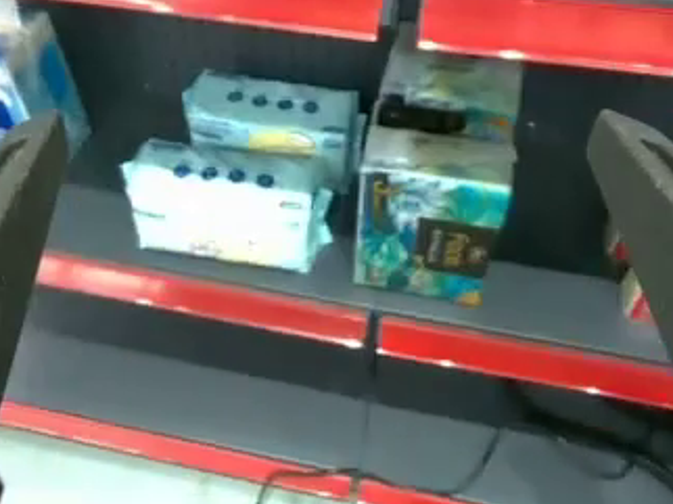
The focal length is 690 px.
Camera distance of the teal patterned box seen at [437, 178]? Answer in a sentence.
It's about 58.8 centimeters away.
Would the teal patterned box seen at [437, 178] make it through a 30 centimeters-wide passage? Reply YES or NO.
YES
